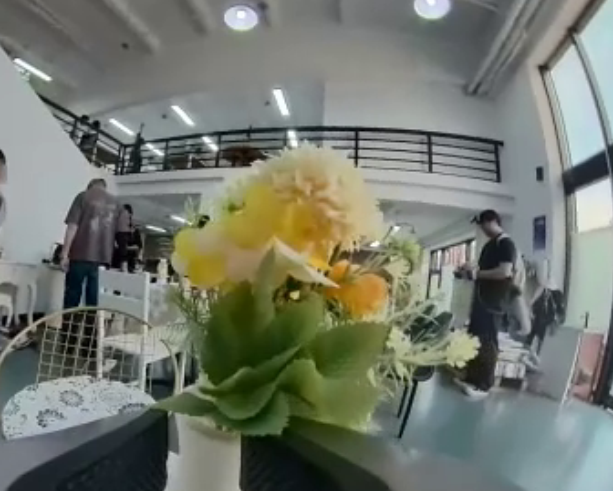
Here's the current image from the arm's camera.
* **further back: the spot at (17, 223) or the spot at (61, 285):** The spot at (61, 285).
* **the spot at (51, 121) range from camera:** 2.3 metres.
* **dist the spot at (130, 404) to the spot at (41, 125):** 3.5 metres.
* **depth to the spot at (145, 167):** 6.0 metres.
* **the spot at (130, 404) depth:** 0.6 metres.
* **greater camera distance (the spot at (41, 125), the spot at (296, 134)):** The spot at (296, 134).
* **the spot at (296, 134) → the spot at (61, 285) length:** 5.0 metres.
* **the spot at (145, 167) distance from the spot at (17, 223):** 4.6 metres.
